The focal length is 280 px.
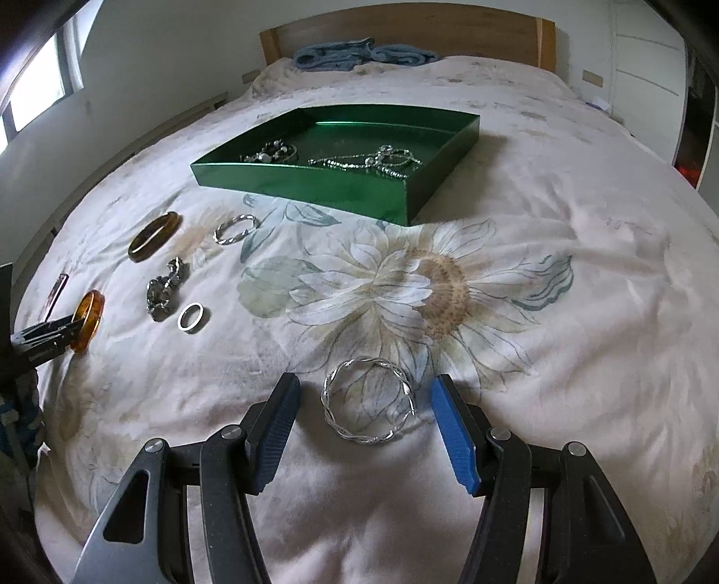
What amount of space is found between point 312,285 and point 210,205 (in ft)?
0.60

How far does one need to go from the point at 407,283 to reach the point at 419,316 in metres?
0.02

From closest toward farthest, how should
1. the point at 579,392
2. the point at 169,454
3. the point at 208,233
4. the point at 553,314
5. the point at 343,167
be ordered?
1. the point at 169,454
2. the point at 579,392
3. the point at 553,314
4. the point at 208,233
5. the point at 343,167

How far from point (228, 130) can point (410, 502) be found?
74.8 cm

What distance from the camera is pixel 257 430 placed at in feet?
0.25

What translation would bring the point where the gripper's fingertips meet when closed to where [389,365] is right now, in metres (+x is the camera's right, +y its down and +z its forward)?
(0.009, -0.011, -0.012)

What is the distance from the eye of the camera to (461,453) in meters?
0.07

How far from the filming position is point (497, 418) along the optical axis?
0.312 ft

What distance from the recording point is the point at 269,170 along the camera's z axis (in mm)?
207

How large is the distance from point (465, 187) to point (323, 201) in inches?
4.46

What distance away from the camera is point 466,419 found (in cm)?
8.0

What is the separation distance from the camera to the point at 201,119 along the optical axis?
2.847 ft

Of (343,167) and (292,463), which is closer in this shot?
(292,463)

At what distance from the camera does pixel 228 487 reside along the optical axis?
0.05 metres

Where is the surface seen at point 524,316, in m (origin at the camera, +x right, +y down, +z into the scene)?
(0.077, 0.005, 0.119)

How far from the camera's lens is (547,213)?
16.9 centimetres

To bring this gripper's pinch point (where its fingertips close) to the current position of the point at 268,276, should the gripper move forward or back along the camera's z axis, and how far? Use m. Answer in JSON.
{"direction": "forward", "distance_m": 0.033}

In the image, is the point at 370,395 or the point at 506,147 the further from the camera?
the point at 506,147

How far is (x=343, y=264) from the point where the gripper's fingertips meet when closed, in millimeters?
69

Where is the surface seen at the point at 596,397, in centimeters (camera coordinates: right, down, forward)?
(10.5, 4.2, 8.9)

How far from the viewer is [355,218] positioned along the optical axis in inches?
7.42

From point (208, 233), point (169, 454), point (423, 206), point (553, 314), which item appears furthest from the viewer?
point (208, 233)

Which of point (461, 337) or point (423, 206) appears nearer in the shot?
point (461, 337)

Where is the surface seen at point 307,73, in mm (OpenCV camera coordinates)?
(-306, -1222, 1044)

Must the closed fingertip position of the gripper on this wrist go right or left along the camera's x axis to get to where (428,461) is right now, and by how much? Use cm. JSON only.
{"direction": "right", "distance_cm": 2.2}

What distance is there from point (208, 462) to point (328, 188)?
0.18m

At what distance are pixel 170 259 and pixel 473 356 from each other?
9.49 inches
